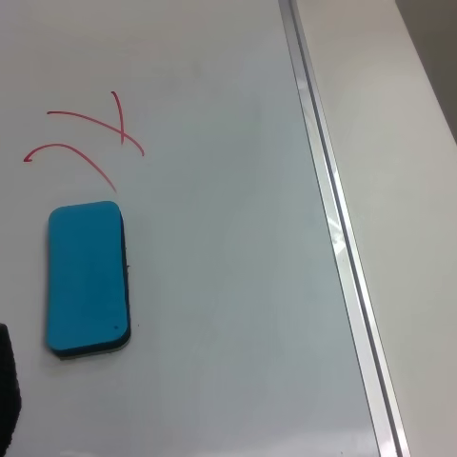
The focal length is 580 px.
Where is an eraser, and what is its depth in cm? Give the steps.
Location: (85, 280)
Opposite edges: (46, 281), (127, 277)
Size in the image = √((127 − 46)² + (281 − 277)²) = 81 px
Real size ≈ 5.4 cm
Distance = focal length × real size ÷ size in the image = 580 × 5.4 ÷ 81 = 38.7 cm
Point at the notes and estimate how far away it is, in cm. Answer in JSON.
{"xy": [97, 122], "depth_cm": 52.6}
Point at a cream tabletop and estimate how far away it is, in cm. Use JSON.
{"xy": [413, 189], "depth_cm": 48.7}
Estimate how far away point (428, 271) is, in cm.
43.5
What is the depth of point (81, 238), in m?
0.418
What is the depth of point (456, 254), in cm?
44.6
